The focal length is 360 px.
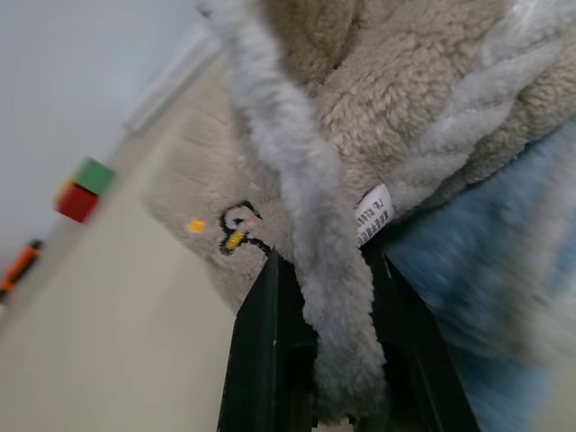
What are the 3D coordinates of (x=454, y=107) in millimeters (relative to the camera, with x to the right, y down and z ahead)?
(32, -20, 66)

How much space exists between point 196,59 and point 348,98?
0.481 metres

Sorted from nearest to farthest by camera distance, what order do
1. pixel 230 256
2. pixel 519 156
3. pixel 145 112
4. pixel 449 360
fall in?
pixel 449 360
pixel 519 156
pixel 230 256
pixel 145 112

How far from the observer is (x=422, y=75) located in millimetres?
64

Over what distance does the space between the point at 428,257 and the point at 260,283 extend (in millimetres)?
43

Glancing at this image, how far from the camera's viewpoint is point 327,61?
7.9cm

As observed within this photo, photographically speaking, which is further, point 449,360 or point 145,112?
point 145,112

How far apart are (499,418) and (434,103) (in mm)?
70

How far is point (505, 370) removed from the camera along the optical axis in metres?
0.076

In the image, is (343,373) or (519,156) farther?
(519,156)

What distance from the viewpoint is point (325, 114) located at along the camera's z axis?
0.235 feet

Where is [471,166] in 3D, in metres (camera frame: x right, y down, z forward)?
(0.043, -0.011, 0.082)

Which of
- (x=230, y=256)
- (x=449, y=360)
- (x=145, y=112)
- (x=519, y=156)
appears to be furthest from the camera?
(x=145, y=112)

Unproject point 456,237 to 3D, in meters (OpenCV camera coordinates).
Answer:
(0.041, 0.005, 0.084)

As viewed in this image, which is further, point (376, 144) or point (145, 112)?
point (145, 112)

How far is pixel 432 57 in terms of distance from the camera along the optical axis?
0.065 meters

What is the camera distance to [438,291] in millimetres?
81

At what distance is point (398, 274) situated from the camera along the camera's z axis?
67 millimetres

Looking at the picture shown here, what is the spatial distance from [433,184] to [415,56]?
0.082ft

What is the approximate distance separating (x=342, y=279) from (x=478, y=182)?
48 millimetres

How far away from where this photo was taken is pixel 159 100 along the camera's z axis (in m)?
0.514

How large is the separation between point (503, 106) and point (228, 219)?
82mm

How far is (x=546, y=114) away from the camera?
0.074 m
